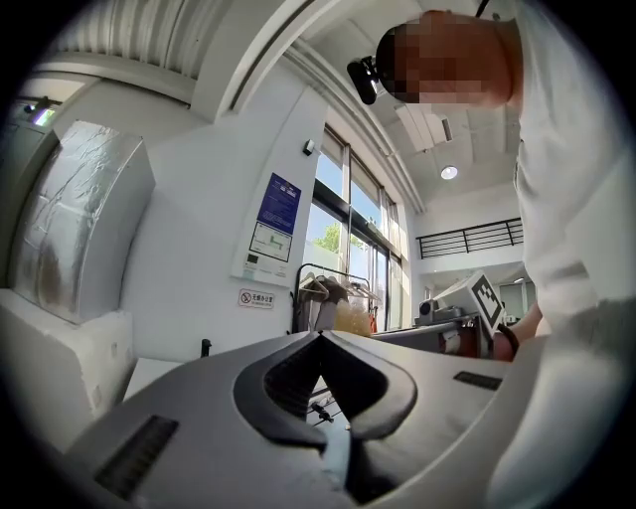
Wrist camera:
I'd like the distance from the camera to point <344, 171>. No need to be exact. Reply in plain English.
Relative to the camera, point <344, 171> sits at a depth of 2.6 metres.
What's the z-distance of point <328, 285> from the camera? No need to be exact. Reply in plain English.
The distance from the camera to point <328, 285> is 1.2 metres.
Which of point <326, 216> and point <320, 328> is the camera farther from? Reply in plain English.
Of point <326, 216> and point <320, 328>, the more distant from the viewpoint is point <326, 216>.
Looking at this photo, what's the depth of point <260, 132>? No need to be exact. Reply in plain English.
The estimated depth of point <260, 132> from the camera is 1.1 metres.
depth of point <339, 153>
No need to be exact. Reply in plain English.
The camera is separated from point <339, 153> by 2.8 metres.
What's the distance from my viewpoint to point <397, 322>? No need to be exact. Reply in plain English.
Point <397, 322> lies at roughly 3.2 metres from the camera.
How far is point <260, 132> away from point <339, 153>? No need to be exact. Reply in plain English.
A string stretched from point <260, 132> to point <339, 153> would measure 2.2 metres.
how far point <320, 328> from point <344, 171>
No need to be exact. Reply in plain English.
The real-world distance between point <320, 328> and point <344, 171> is approximately 2.7 metres.
